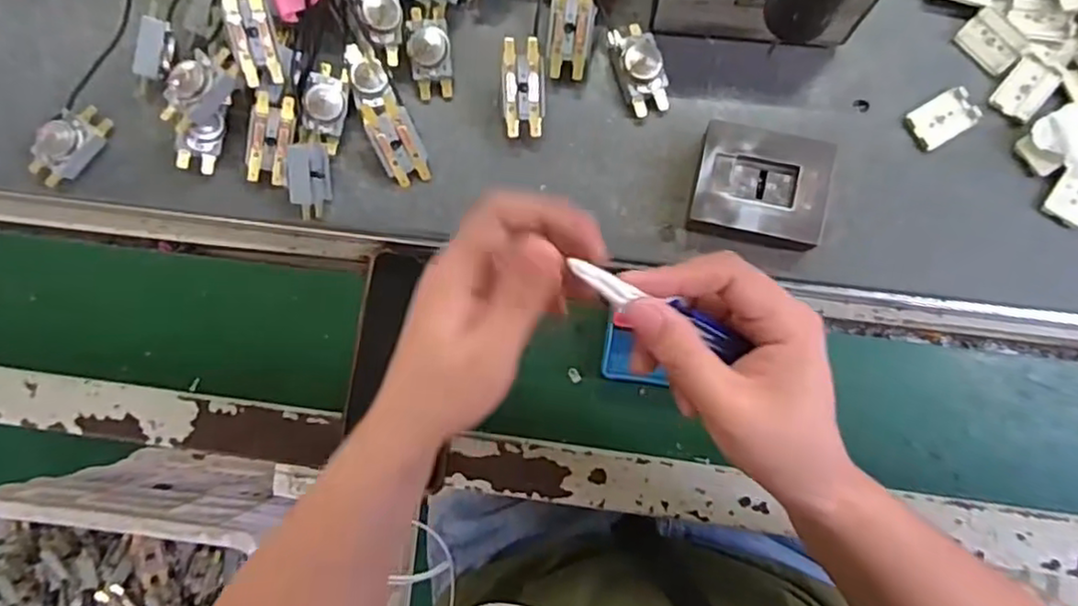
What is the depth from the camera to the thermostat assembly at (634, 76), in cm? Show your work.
Edges: (631, 23), (660, 112)
Real span parallel to the image plane ≈ 6.1 cm
Span in pixels = √((660 − 631)² + (112 − 23)²) = 94 px
Focal length ≈ 670 px
Distance from the camera = focal length × real span ÷ span in pixels = 670 × 6.1 ÷ 94 = 43.5 cm
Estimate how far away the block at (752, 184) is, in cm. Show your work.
Edges: (696, 171), (828, 198)
Real span parallel to the image plane ≈ 8.7 cm
Span in pixels = √((828 − 696)² + (198 − 171)²) = 135 px
Distance from the camera = focal length × real span ÷ span in pixels = 670 × 8.7 ÷ 135 = 43.2 cm
